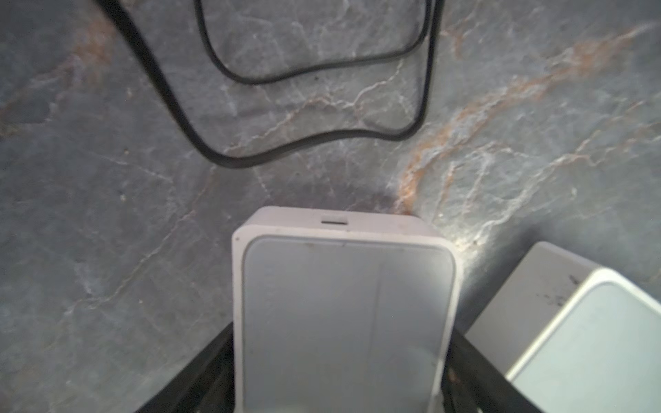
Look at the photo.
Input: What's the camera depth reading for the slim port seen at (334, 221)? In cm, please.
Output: Maybe 7.6 cm.
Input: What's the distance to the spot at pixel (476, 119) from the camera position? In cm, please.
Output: Close to 8.4 cm.
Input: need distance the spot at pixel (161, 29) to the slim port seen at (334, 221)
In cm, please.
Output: That's roughly 7.9 cm.
